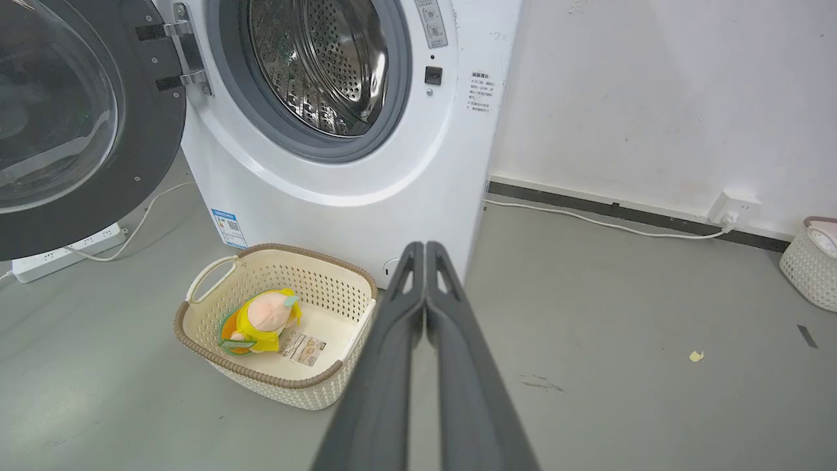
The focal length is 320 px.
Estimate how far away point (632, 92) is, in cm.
79.1
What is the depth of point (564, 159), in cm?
94.4
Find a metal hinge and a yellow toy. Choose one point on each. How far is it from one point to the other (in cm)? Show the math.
Metal hinge: at (178, 30), depth: about 48.0 cm
Yellow toy: at (254, 326), depth: about 52.3 cm
Gap across the image: about 47.9 cm
Depth gap = 52.3 - 48.0 = 4.3 cm
Total distance = sqrt(gap across the image^2 + depth gap^2) = sqrt(47.9^2 + 4.3^2) = 48.1 cm
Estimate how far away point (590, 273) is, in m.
0.819
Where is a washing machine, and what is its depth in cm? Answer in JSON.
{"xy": [324, 100], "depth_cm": 59.7}
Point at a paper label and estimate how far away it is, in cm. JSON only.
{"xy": [303, 347], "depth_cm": 61.8}
